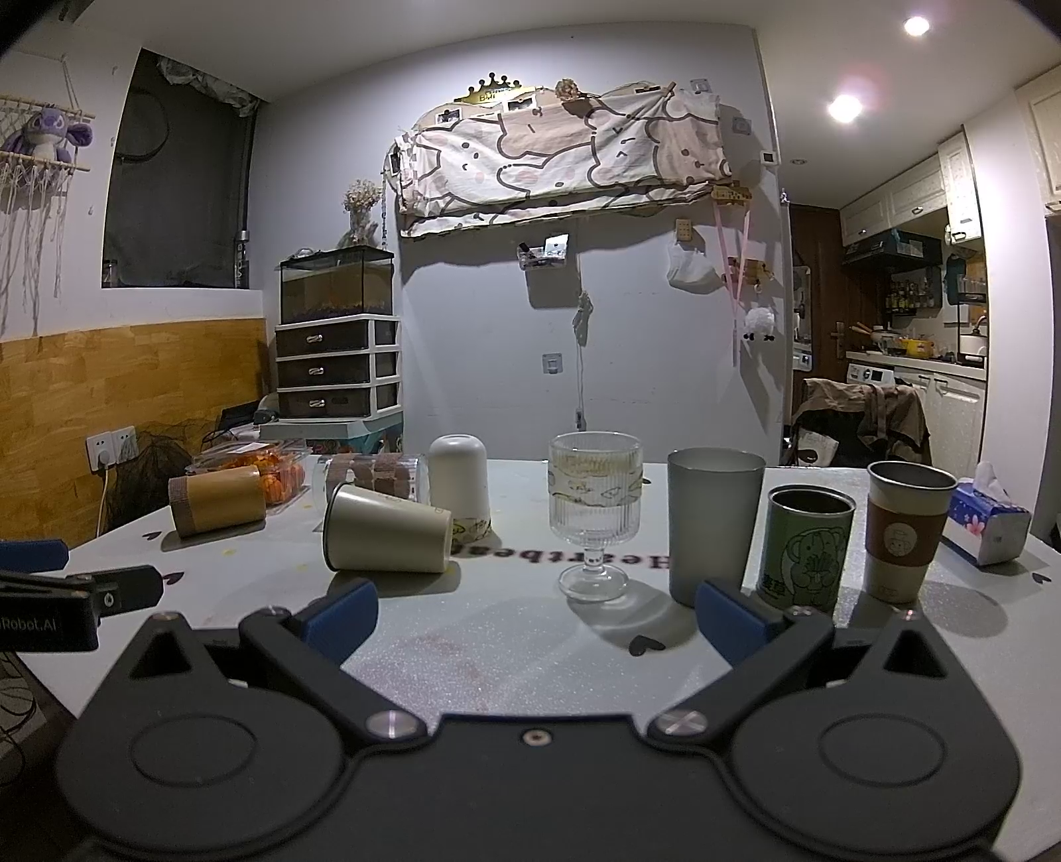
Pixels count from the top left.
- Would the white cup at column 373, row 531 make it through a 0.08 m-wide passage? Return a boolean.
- true
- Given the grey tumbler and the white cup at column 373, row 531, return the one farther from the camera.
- the white cup
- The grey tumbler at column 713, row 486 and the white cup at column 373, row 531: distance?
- 0.269 m
